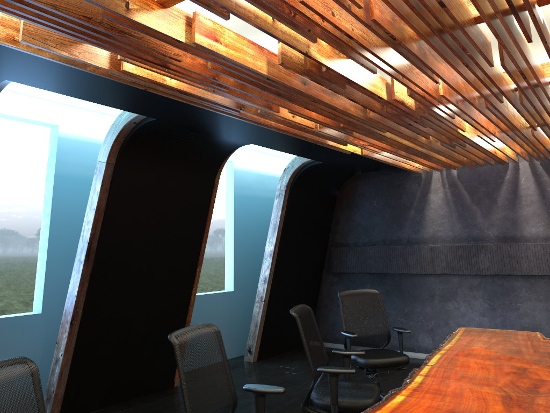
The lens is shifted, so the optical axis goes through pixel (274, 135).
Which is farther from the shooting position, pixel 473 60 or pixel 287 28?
pixel 473 60

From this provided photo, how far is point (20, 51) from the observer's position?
3.17 metres

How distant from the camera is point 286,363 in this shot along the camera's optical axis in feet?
23.9

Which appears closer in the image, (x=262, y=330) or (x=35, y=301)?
(x=35, y=301)

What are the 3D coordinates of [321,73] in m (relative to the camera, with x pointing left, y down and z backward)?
(-0.34, -0.45, -3.41)

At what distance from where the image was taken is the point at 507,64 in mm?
3328

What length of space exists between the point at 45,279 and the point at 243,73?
12.8 feet

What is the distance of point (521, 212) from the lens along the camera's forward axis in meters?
7.00

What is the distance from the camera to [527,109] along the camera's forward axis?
170 inches

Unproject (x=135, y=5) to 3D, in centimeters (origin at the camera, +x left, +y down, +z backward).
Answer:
(76, -71, -256)

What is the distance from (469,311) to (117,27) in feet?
22.2

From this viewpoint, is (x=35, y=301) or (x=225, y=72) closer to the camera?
(x=225, y=72)

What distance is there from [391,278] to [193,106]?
524 centimetres

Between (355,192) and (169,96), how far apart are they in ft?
18.4

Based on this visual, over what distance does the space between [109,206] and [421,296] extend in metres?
5.22

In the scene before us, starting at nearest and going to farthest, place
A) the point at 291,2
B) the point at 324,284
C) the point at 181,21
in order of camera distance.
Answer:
the point at 291,2
the point at 181,21
the point at 324,284

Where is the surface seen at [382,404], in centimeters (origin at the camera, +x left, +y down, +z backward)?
(-63, 157, -276)

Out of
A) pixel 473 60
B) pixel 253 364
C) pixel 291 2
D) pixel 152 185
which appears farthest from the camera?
pixel 253 364

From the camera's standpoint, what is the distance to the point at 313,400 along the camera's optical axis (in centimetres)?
373

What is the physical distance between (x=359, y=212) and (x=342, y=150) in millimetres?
2904

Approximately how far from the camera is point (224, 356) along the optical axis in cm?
324

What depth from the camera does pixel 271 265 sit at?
7538 millimetres

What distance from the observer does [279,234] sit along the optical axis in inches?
300
